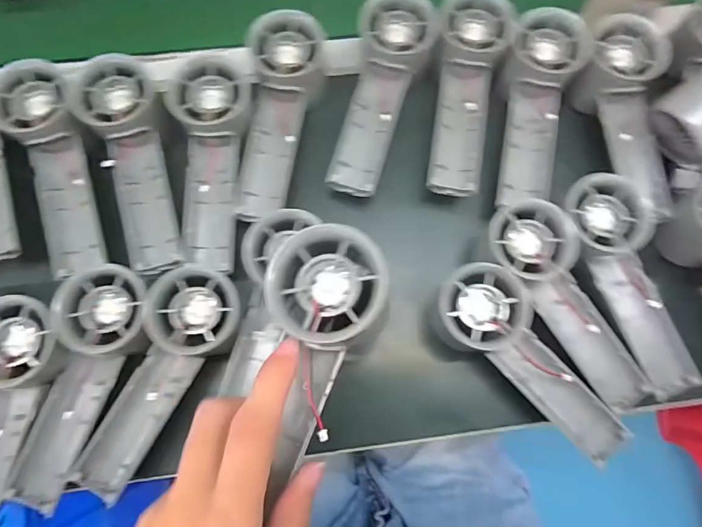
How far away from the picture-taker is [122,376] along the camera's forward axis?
30.3cm

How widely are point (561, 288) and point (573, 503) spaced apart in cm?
107.7

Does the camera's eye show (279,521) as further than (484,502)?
No

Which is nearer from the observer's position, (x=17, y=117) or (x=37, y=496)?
(x=37, y=496)

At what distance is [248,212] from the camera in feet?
1.086

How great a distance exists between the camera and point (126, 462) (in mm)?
301

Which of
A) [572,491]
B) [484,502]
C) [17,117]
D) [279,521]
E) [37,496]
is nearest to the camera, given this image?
[279,521]

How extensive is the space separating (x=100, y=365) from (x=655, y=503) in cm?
121.5

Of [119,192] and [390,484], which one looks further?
[390,484]

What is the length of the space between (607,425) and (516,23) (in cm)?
30.2

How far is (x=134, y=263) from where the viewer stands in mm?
322

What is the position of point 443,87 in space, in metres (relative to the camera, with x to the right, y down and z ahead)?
(0.074, -0.140, 0.355)

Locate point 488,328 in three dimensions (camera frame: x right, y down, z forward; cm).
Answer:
(9.2, 4.3, 29.7)

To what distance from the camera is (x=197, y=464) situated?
18.9cm

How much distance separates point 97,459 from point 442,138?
0.331 metres

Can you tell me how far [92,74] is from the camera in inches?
13.13

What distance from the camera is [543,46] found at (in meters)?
0.349

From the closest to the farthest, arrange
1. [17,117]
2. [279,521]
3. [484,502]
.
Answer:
[279,521] → [17,117] → [484,502]

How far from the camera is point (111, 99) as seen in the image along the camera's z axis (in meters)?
0.339

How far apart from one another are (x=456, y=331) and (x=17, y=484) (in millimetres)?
297

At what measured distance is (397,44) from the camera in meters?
0.340

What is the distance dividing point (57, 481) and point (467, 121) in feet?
1.249

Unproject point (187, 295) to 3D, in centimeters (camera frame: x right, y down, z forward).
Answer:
(-11.0, 2.2, 30.4)
